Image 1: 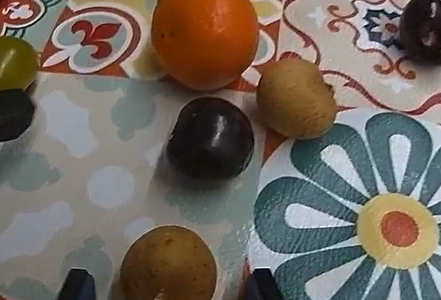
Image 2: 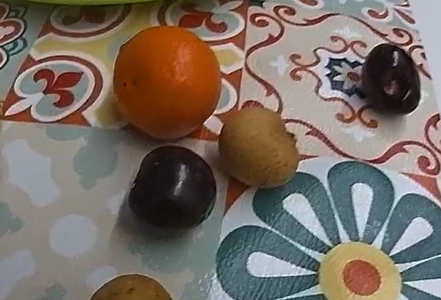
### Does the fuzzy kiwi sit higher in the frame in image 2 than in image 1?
No

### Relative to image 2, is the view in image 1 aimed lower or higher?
Lower

